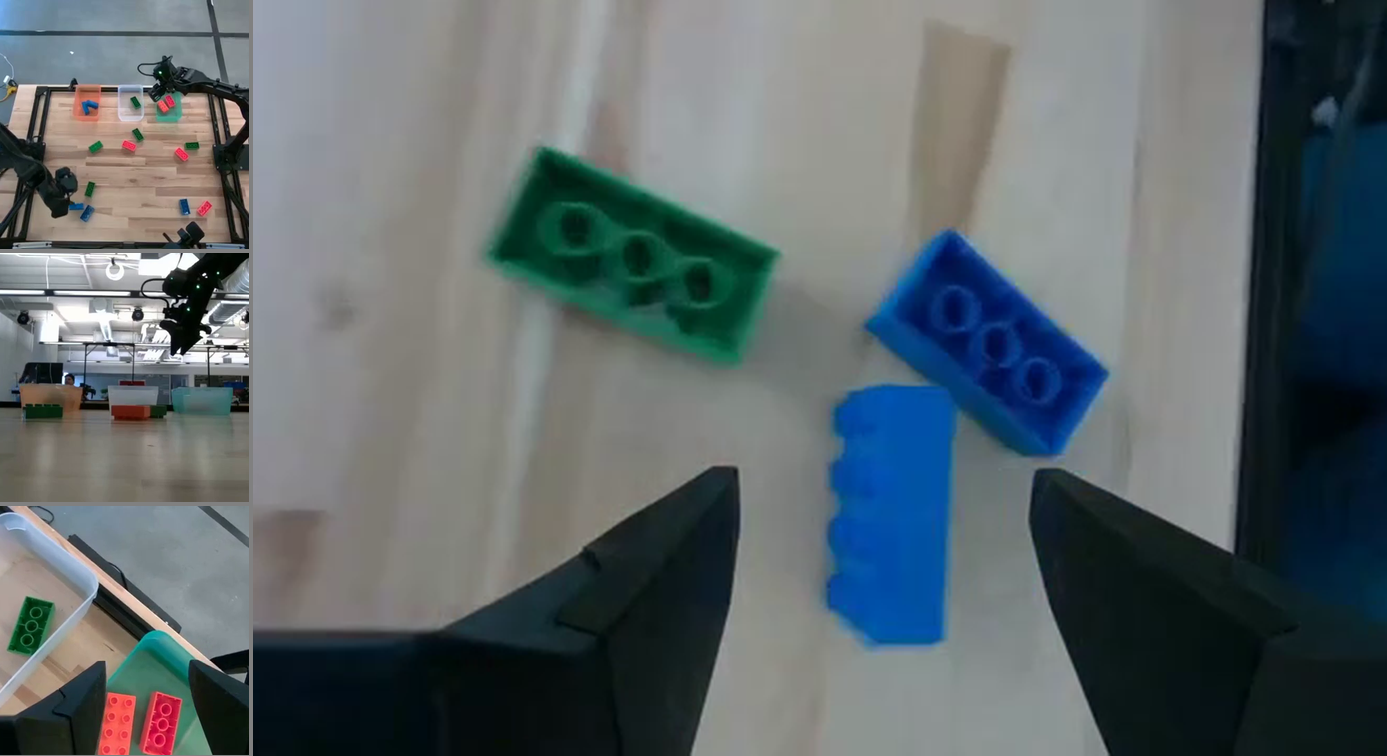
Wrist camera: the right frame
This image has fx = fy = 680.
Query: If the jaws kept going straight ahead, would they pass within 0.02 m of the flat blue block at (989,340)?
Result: no
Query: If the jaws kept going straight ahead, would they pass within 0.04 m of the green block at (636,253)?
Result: no
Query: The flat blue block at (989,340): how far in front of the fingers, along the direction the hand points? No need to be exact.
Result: About 9 cm, forward only.
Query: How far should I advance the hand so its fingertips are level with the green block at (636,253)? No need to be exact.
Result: Still 7 cm.
